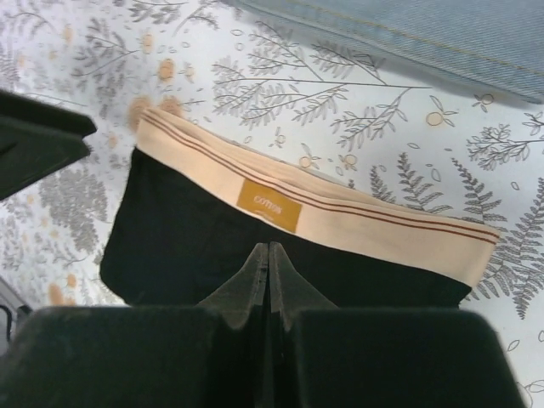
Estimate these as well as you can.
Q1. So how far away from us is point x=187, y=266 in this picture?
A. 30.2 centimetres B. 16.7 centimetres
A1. A

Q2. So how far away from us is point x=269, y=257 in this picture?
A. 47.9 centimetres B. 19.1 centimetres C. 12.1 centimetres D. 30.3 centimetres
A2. C

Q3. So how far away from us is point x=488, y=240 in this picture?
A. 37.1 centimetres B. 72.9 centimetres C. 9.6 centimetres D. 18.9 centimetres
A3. D

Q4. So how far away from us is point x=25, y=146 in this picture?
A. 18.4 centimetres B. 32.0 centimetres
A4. A

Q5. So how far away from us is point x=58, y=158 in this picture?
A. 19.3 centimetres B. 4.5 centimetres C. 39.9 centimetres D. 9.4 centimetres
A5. A

